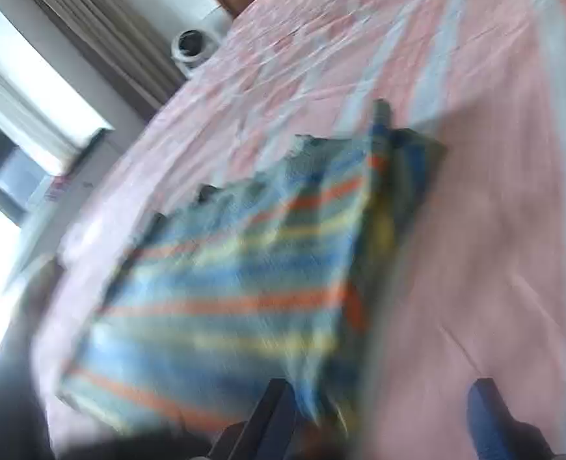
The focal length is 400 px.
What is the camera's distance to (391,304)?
0.19 meters

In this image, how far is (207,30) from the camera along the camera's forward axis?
216.0 cm

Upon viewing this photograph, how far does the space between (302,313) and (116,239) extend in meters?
0.52

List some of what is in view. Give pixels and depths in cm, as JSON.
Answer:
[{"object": "garment", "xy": [243, 287], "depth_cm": 28.7}]

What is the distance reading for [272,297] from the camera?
0.26m

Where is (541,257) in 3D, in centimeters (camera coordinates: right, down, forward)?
(11.2, 1.0, 14.9)

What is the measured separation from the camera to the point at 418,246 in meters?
0.20

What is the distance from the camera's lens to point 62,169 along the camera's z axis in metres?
2.67

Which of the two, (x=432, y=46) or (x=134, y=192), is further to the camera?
(x=134, y=192)

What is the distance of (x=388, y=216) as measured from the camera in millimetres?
228

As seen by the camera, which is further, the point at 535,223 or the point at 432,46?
the point at 432,46

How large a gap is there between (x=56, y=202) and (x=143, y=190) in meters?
1.79

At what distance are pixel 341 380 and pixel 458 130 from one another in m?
0.17

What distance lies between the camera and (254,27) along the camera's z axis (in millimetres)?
1390

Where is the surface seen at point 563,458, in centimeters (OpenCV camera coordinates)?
(5.8, 4.8, 5.9)

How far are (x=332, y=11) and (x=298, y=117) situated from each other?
1.683ft

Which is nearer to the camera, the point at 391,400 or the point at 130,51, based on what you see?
the point at 391,400

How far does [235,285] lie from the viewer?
0.29m
